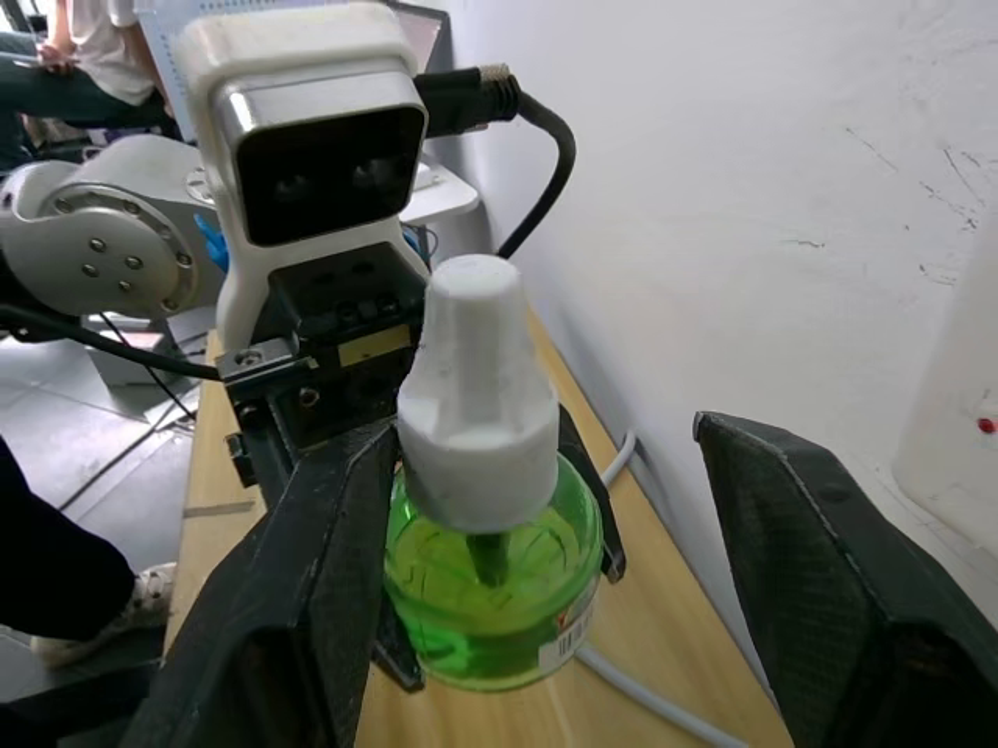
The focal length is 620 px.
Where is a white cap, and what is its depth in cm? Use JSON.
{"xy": [476, 390], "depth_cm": 9.1}
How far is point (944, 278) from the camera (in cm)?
19.6
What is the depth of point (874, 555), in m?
0.07
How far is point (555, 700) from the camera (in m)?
0.30
